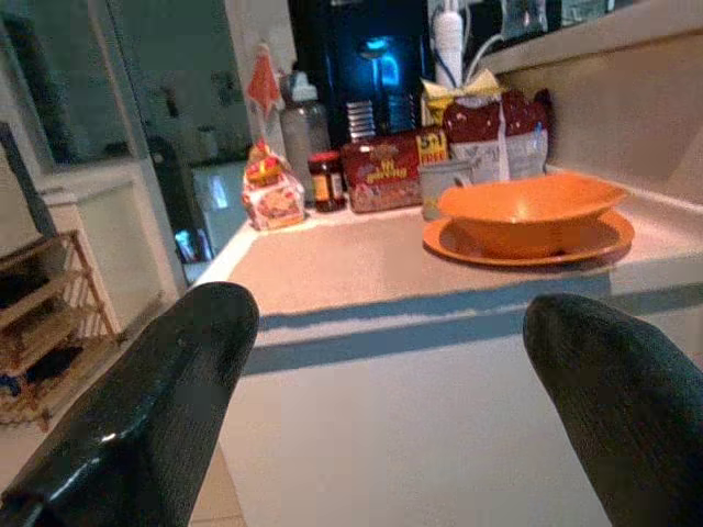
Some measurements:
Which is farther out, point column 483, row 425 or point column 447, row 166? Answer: point column 447, row 166
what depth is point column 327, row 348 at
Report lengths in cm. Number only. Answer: 47.0
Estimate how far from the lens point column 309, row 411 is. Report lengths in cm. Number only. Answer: 50.1
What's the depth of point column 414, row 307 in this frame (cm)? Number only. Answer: 43.7
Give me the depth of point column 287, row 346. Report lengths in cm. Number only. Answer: 46.8
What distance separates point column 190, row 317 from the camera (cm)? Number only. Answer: 7.9
